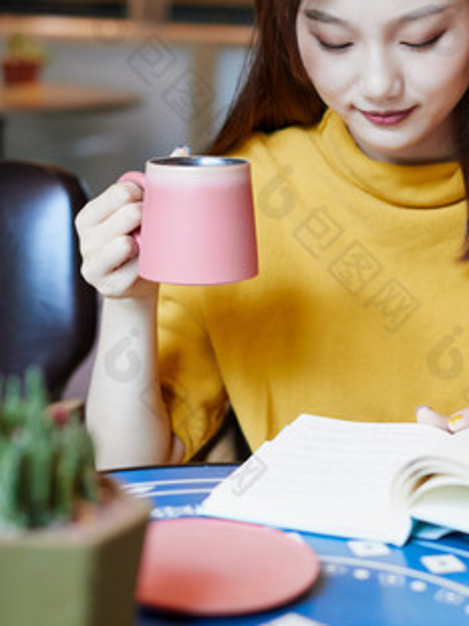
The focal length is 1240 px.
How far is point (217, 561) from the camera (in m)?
0.852
